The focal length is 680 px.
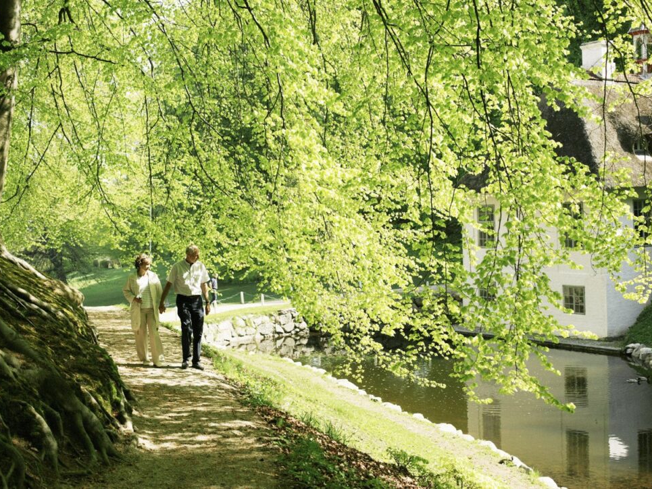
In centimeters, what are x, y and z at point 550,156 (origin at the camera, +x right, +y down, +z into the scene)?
(224, -88, 671)

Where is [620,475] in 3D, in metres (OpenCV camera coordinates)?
(5.27, 4.14, 12.08)

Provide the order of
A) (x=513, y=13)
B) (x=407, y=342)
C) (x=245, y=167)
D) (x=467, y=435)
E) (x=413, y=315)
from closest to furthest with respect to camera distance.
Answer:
1. (x=513, y=13)
2. (x=413, y=315)
3. (x=245, y=167)
4. (x=467, y=435)
5. (x=407, y=342)

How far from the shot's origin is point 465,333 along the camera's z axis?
25.2 meters

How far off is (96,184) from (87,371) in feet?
18.0

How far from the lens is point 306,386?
541 inches

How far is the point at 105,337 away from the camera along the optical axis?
14.2 m

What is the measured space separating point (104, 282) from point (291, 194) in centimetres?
4319

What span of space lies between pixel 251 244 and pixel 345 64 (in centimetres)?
587

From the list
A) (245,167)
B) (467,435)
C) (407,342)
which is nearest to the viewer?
(245,167)

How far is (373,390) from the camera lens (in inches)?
738

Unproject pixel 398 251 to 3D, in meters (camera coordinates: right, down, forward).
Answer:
(1.28, 0.13, 11.96)

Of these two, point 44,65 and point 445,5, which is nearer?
point 445,5

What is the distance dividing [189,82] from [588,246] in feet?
17.2

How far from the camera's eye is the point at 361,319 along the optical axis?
37.6 ft

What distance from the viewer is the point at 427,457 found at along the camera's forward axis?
10.1 metres

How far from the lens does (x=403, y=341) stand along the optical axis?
27.9 metres

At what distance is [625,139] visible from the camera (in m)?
25.6

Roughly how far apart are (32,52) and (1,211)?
502 inches

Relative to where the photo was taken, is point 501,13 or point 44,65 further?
point 44,65

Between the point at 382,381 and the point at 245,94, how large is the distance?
39.4 ft

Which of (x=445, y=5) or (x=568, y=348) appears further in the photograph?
(x=568, y=348)

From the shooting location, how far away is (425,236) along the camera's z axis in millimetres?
6234
